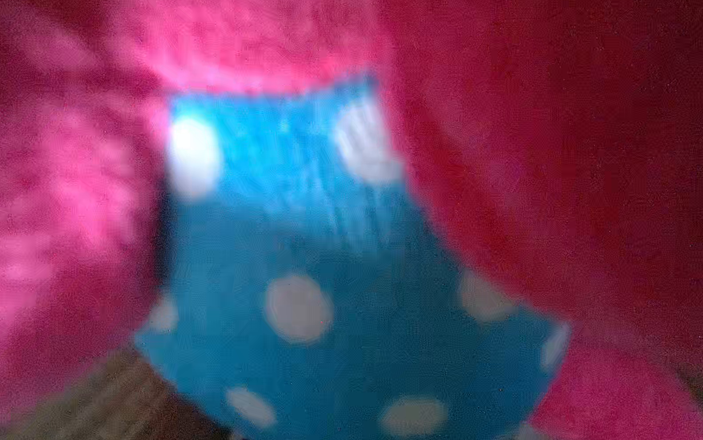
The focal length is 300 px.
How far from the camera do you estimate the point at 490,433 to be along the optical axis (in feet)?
0.181

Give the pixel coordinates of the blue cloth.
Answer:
(328, 252)

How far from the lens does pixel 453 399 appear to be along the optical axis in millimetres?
52

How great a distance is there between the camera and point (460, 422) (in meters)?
0.054

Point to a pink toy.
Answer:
(52, 158)

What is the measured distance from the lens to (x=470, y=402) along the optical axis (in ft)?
0.170

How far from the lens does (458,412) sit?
53mm
